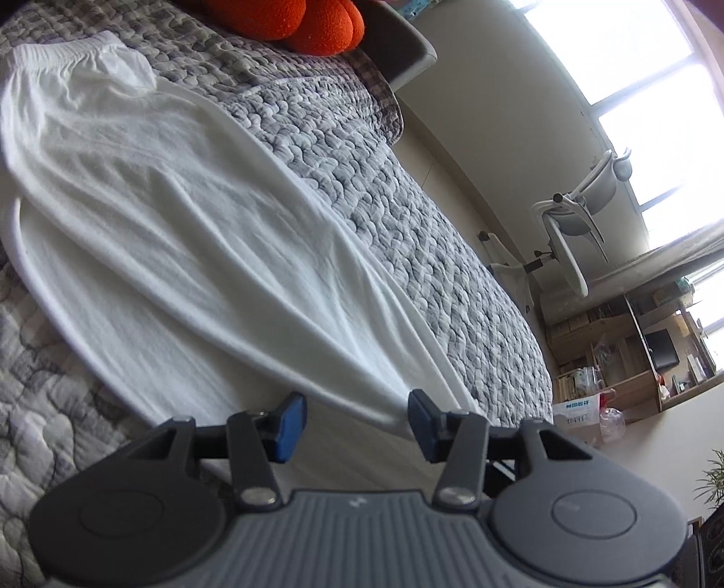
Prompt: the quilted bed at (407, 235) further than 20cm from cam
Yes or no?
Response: Yes

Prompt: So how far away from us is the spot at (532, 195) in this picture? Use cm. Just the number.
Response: 189

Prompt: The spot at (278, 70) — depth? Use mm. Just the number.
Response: 314

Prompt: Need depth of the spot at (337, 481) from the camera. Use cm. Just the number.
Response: 16

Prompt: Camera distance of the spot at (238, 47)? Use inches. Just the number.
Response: 11

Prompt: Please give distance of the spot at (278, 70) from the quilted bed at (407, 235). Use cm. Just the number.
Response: 26

